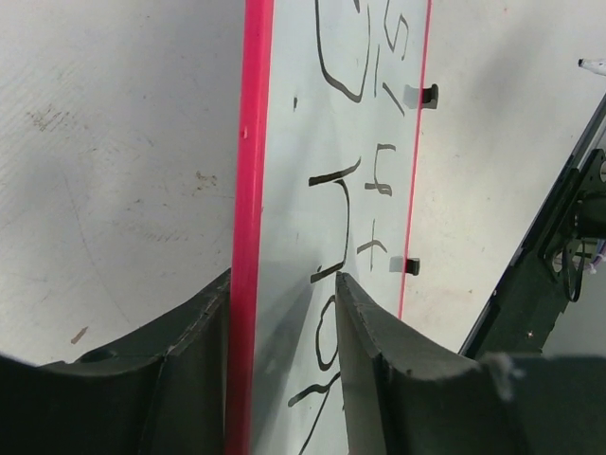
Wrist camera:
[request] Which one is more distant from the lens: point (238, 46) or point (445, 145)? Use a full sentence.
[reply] Of the two, point (238, 46) and point (445, 145), the farther is point (445, 145).
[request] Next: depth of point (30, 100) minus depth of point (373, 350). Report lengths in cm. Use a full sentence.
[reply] Relative to the camera, point (30, 100) is deeper than point (373, 350) by 14.6 centimetres.
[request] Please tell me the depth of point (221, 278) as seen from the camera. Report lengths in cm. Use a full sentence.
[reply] Measured from the camera, point (221, 278) is 13.0 centimetres away.
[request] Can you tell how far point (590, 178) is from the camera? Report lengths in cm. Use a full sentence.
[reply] From the viewpoint of this photo, point (590, 178) is 56.7 centimetres away.
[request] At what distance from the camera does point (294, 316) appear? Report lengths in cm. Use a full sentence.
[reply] The range from the camera to point (294, 316) is 13.7 centimetres.
